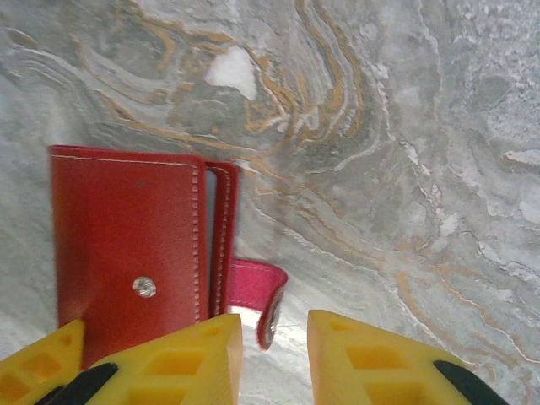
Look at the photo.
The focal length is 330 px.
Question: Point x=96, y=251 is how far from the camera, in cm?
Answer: 13.2 centimeters

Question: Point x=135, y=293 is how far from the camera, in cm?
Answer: 13.3 centimeters

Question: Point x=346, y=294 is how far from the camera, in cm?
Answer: 13.9 centimeters

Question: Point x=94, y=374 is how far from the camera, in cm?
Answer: 6.2 centimeters

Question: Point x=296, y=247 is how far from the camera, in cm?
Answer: 13.9 centimeters

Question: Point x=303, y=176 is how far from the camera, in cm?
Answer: 13.4 centimeters

